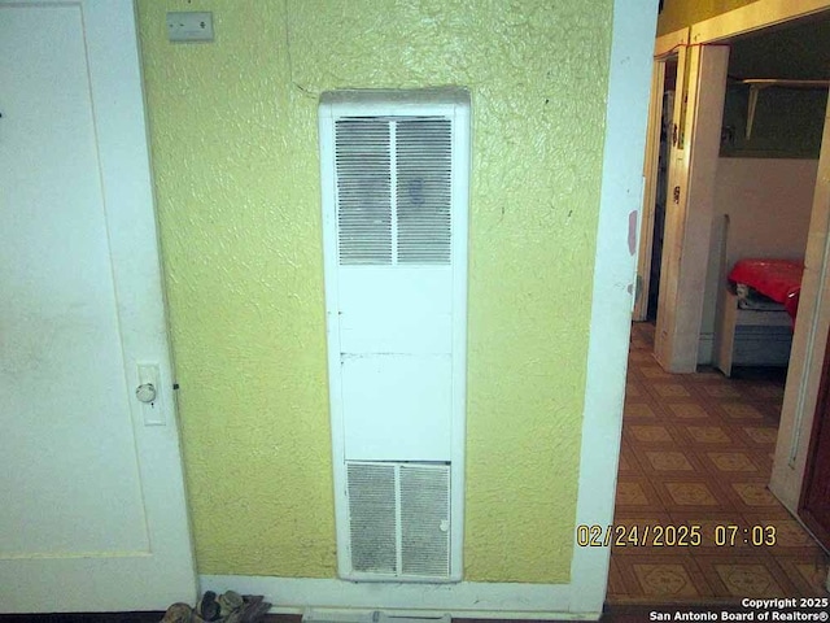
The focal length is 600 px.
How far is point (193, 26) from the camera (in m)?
1.495
